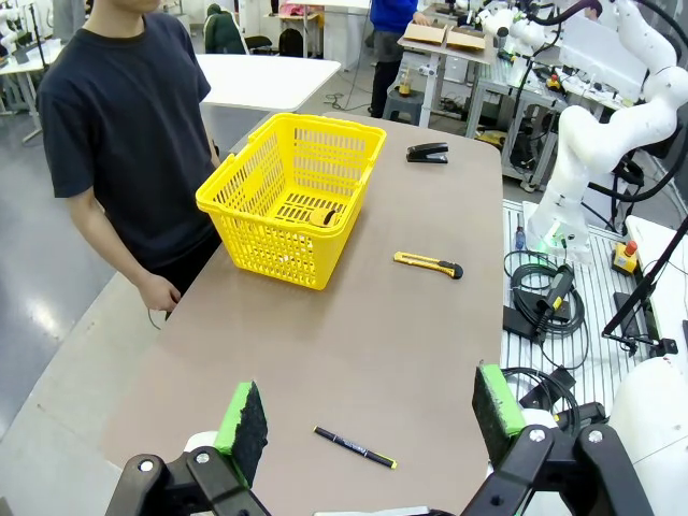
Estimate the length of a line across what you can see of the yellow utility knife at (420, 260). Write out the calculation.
Physical span ≈ 14.3 cm
Opposite edges: (395, 253), (462, 273)
Apparent span = √((462 − 395)² + (273 − 253)²) = 70 px
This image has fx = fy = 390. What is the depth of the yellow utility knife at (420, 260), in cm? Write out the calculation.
Distance from the camera = focal length × physical span ÷ apparent span = 390 × 14.3 ÷ 70 = 79.7 cm
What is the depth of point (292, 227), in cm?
57.2
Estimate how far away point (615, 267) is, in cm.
100.2
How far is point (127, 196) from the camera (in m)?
0.72
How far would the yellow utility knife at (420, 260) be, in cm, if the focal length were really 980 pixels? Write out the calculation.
Distance from the camera = focal length × physical span ÷ apparent span = 980 × 14.3 ÷ 70 = 200.2 cm
